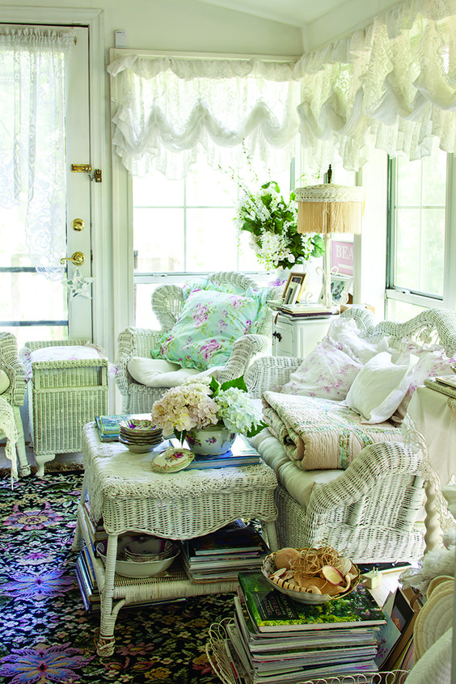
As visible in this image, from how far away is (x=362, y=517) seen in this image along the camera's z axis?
2377mm

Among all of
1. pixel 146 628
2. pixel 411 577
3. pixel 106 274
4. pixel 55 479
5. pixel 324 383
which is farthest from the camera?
pixel 106 274

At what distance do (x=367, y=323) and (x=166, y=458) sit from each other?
150 cm

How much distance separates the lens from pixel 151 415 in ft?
8.74

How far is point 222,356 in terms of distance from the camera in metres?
3.97

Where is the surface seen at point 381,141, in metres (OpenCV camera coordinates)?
(0.72, -0.94, 3.38)

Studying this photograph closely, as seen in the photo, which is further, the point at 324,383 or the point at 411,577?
the point at 324,383

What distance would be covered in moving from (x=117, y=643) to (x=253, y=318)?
2158 millimetres

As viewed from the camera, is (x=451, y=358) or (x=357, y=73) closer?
(x=451, y=358)

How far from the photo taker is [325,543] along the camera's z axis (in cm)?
205

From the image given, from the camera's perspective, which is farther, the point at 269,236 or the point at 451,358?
the point at 269,236

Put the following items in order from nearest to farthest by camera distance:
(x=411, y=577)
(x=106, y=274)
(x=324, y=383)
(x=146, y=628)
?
1. (x=411, y=577)
2. (x=146, y=628)
3. (x=324, y=383)
4. (x=106, y=274)

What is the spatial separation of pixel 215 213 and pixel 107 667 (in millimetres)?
3279

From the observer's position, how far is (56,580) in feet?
9.04

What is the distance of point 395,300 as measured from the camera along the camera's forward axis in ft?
13.2

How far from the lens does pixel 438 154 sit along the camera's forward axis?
11.5 feet

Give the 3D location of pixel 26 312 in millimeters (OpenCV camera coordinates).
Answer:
(-1284, -188, 4594)

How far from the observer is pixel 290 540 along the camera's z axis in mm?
2520

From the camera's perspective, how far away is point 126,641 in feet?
7.66

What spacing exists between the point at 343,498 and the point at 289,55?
10.9 ft

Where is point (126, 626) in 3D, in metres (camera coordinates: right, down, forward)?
(-0.34, 0.95, 2.42)

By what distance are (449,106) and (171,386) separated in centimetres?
197

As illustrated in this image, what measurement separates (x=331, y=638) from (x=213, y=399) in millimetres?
981
